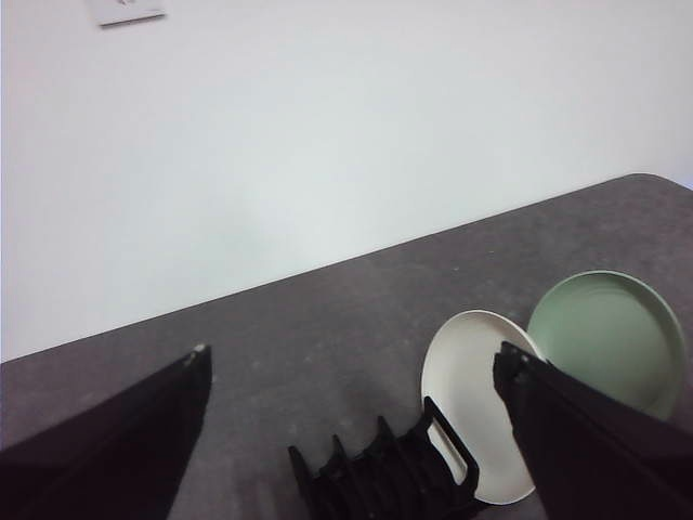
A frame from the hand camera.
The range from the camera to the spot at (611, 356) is 23 in.
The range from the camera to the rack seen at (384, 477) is 22 in.
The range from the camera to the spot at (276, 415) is 27 in.
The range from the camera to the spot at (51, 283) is 31 in.
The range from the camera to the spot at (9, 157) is 26 in.
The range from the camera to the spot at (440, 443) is 23 in.
